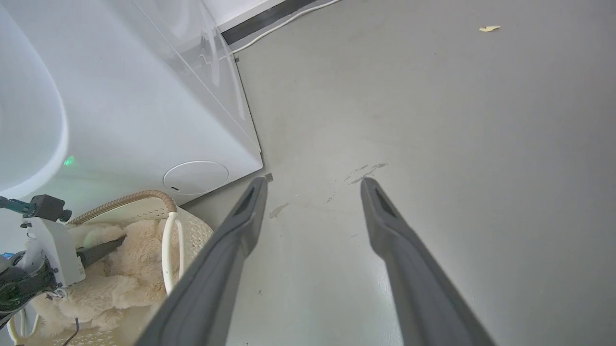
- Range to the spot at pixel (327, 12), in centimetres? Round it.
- 71 centimetres
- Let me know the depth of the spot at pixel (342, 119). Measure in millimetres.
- 557 millimetres
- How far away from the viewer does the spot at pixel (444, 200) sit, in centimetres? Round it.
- 43 centimetres
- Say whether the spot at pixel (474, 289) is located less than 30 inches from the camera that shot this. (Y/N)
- Y
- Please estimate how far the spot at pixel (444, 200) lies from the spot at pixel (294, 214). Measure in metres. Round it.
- 0.29 metres
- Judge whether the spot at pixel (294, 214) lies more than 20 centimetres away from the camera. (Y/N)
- Y
